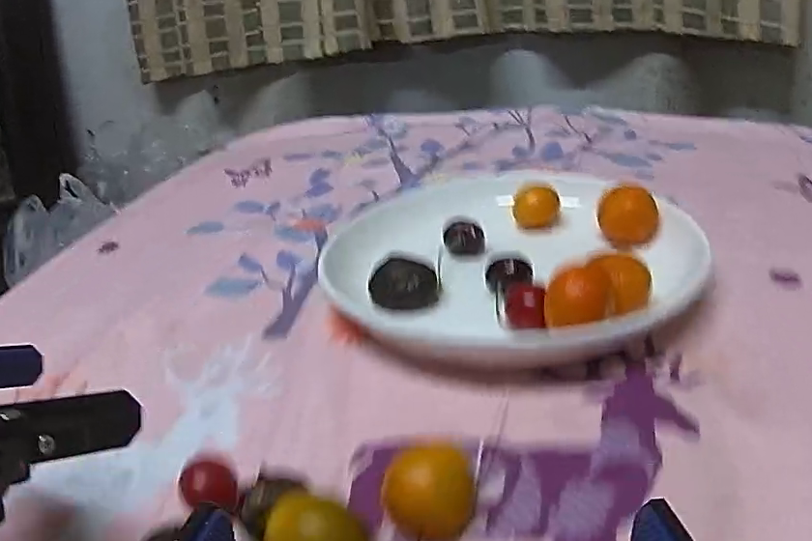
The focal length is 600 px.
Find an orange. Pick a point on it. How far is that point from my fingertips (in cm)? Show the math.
Where the fingertips would meet: at (439, 514), depth ≈ 12.9 cm
Orange: at (428, 492), depth ≈ 22.3 cm
Forward = object depth − fingertip depth = 22.3 − 12.9 = 9.4 cm
Right of the fingertips ≈ -0.3 cm
Down from the fingertips ≈ 1.7 cm
Distance = √(forward² + right² + down²) = √(9.4² + (-0.3)² + 1.7²) = 9.6 cm
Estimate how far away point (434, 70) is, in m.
1.123
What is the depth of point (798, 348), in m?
0.298
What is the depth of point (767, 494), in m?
0.222
